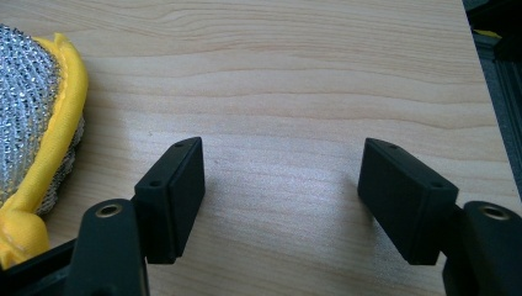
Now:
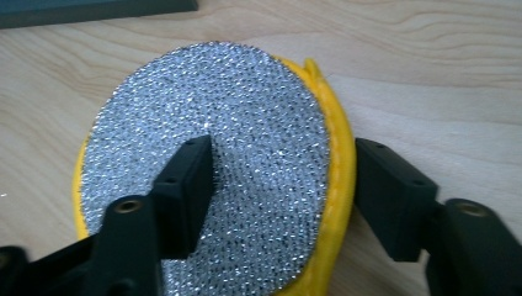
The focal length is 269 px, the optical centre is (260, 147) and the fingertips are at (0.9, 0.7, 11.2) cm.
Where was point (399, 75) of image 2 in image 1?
[157, 50]
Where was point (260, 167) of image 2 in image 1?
out of view
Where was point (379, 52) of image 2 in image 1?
[143, 37]
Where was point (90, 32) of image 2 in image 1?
out of view
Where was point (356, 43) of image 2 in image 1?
[124, 34]
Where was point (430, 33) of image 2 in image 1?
[181, 22]
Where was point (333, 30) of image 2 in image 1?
[104, 26]
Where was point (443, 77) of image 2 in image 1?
[191, 47]
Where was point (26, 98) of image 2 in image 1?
out of view
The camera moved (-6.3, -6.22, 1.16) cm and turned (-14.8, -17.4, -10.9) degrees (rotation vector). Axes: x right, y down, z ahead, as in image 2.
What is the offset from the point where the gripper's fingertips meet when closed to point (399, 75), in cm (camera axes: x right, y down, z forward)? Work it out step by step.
In image 1: (157, 50)
Lens distortion: small
Without the rotation = (157, 50) rotated by (14.8, 17.4, 10.9) degrees = (263, -42)
Shift in x = 263 - 399 = -136 px
Pixels from centre = 263 - 260 = 3 px
Depth = (focal length × move right - pixels from centre × move ahead) / shift = (269 × (-6.3) - 3 × 1.16) / (-136) = (-1694.7 - 3.48) / (-136) = -1698.18 / (-136) = 12.5 cm
Right of the camera = (x - centre x) × depth / focal length = (399 - 260) × 12.5 / 269 = 6.5 cm
Down from the camera = (y - centre y) × depth / focal length = (75 - 147) × 12.5 / 269 = -3.3 cm
From the fingertips = (right, down, depth) - fingertips = (6.5, -3.3, 12.5) - (0.9, 0.7, 11.2) = (5.6, -4.0, 1.3) cm
Is that point where the fingertips would close? no
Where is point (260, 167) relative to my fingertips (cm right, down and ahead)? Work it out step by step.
In image 1: out of view, so can't triangulate
Depth ≈ 9.7 cm
Right of the camera = (x - centre x) × depth / focal length = (260 - 260) × 9.7 / 269 = 0.0 cm
Down from the camera = (y - centre y) × depth / focal length = (167 - 147) × 9.7 / 269 = 0.7 cm
From the fingertips = (right, down, depth) - fingertips = (0.0, 0.7, 9.7) - (0.9, 0.7, 11.2) = (-0.9, 0.0, -1.5) cm
Is that point where the fingertips would close? yes
